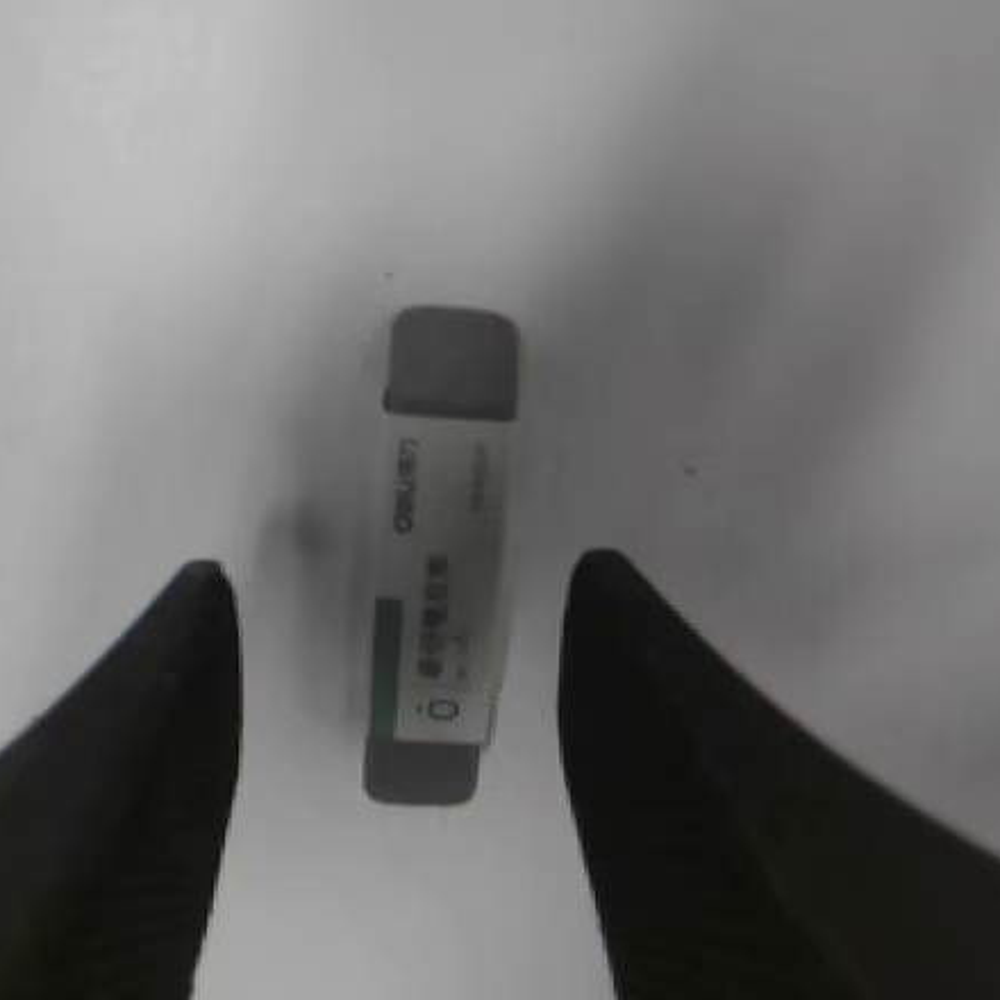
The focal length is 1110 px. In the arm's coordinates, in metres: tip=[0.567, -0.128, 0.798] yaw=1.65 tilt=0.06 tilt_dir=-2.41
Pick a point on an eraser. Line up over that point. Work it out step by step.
Eraser: pixel (439, 557)
Going straight down, the gripper lands at: (407, 585)
Offset right in the picture ≈ 0.003 m
Offset up in the picture ≈ 0.004 m
Picture right, in the arm's axes = (cos(yaw), sin(yaw)) = (cos(1.65), sin(1.65)) = (-0.079, 0.997)
Picture up, in the arm's axes = (-sin(yaw), cos(yaw)) = (-0.997, -0.079)
Move = offset right × picture right + offset up × picture up = 0.003 × (-0.079, 0.997) + 0.004 × (-0.997, -0.079) = (-0.004, 0.003) m
Target = tip + move = (0.567, -0.128) + (-0.004, 0.003) = (0.563, -0.125) m
Length of the move = √((-0.004)² + 0.003²) = 0.005 m
Lined up to begin with (within 0.02 m)? 0.005 < 0.02, so yes
